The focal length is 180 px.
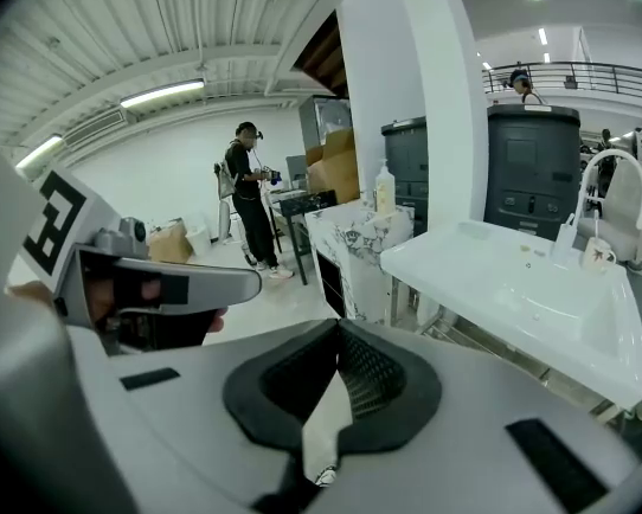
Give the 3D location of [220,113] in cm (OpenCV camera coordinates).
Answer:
(-201.2, -266.5, 258.7)

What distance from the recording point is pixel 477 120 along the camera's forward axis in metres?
0.434

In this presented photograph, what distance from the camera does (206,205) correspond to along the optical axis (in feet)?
10.642

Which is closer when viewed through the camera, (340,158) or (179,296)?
(179,296)

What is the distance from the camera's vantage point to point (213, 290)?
0.120 m

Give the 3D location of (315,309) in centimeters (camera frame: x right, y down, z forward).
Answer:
(-4.7, 43.8, 148.1)

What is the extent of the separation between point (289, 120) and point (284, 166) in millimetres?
1038

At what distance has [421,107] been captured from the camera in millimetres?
1329

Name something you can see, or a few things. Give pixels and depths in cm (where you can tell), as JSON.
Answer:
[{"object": "basin", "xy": [519, 288]}, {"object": "soap bottle", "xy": [385, 190], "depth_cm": 86.1}, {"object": "curved white faucet", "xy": [584, 187]}, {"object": "small cup", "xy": [597, 254]}]

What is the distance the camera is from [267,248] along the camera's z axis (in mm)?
1929

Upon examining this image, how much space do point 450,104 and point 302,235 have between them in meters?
1.612

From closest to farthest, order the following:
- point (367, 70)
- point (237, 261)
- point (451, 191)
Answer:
point (451, 191) → point (367, 70) → point (237, 261)

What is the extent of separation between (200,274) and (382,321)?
1.144 meters

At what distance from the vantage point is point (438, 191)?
684mm

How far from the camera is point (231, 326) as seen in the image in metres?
1.459

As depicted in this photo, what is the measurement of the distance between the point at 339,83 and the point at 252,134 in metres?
1.668

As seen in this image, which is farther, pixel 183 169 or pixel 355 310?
pixel 183 169

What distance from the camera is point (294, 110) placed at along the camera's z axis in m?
3.134
